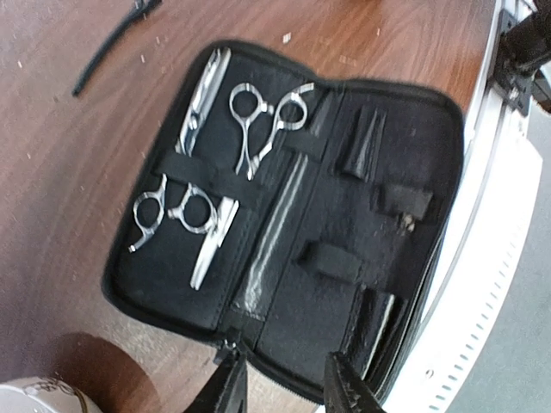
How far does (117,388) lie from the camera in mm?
176

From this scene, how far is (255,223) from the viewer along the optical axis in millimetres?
193

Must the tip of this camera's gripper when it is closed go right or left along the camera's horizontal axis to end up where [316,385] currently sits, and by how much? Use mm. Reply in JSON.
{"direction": "right", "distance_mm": 20}

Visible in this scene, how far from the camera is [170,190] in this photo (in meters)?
0.186

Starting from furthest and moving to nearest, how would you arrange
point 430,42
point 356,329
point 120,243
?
point 430,42
point 120,243
point 356,329

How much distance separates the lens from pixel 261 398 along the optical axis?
0.626 feet

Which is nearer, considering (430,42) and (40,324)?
(40,324)

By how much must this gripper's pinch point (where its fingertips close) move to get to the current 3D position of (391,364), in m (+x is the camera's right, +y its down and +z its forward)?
(0.059, 0.030, 0.046)

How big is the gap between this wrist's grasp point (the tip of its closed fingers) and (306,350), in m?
0.082

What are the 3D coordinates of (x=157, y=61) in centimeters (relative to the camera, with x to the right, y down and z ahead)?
(-10.4, -12.8, 20.3)

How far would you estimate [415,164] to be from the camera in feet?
0.559

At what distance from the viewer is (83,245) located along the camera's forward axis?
0.183m

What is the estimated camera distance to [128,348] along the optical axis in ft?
0.594

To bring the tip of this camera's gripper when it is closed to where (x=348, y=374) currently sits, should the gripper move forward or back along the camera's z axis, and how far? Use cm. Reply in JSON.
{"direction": "back", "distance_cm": 1.8}

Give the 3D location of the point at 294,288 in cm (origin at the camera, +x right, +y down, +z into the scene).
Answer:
(0.8, 4.7, 18.1)

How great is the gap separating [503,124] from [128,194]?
0.371 meters

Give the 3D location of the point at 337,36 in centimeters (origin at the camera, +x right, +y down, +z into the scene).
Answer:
(4.9, -16.3, 22.7)

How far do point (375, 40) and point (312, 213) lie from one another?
0.185 meters

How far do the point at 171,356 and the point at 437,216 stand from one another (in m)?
0.203

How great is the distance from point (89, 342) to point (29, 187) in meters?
0.137

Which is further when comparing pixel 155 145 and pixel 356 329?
pixel 155 145

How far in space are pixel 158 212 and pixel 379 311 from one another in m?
0.151

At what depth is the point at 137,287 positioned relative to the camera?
182 mm

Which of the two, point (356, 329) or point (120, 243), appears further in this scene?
point (120, 243)

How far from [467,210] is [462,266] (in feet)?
0.167

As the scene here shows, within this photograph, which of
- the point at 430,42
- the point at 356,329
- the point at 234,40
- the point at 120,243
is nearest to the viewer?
the point at 356,329

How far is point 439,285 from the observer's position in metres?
0.218
